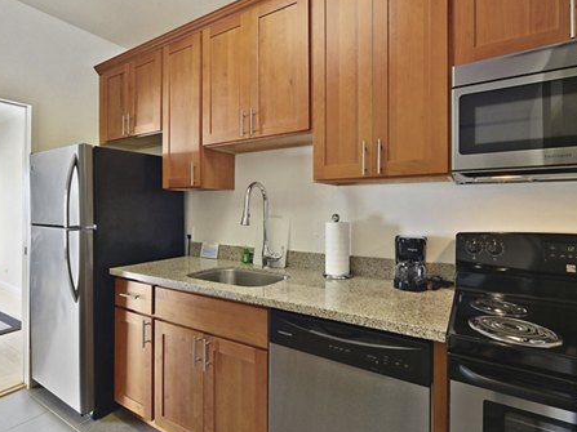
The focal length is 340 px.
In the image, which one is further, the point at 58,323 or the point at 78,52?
the point at 78,52

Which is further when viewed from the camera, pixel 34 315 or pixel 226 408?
pixel 34 315

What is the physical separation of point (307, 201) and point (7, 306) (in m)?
4.51

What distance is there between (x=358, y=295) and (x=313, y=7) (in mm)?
1380

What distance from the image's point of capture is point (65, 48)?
2.57 m

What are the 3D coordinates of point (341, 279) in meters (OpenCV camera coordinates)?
(0.27, 0.32, 1.79)

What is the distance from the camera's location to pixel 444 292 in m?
1.52

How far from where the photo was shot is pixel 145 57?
2.33m

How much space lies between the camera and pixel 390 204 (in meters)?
1.83

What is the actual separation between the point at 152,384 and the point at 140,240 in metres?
0.90

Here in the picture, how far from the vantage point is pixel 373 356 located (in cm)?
119

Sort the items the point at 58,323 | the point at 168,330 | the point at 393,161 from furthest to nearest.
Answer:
the point at 58,323
the point at 168,330
the point at 393,161

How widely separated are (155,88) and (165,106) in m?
0.18

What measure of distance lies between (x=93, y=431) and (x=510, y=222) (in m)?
2.45

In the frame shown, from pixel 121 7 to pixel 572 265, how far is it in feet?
9.54

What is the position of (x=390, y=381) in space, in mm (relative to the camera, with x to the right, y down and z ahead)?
(336, 548, 1169)

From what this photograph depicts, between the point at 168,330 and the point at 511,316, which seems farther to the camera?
the point at 168,330

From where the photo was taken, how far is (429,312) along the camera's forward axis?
124 centimetres

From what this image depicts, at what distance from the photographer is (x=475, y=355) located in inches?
39.8

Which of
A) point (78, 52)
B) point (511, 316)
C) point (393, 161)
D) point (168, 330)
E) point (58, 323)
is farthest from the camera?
point (78, 52)

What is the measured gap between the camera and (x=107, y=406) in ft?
6.86

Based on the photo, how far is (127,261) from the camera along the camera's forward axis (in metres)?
2.18

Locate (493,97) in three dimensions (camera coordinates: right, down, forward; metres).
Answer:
(0.73, -0.42, 1.25)
